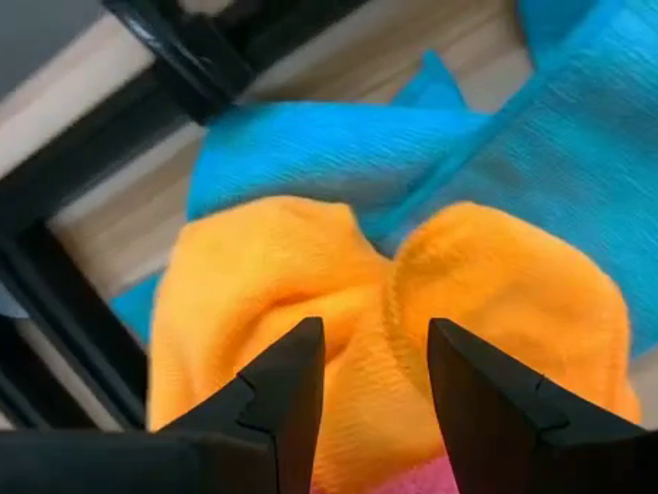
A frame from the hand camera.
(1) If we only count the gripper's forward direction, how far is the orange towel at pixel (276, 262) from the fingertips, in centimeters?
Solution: The orange towel at pixel (276, 262): 3.1 cm.
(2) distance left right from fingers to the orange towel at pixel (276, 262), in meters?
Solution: Close to 0.029 m left.
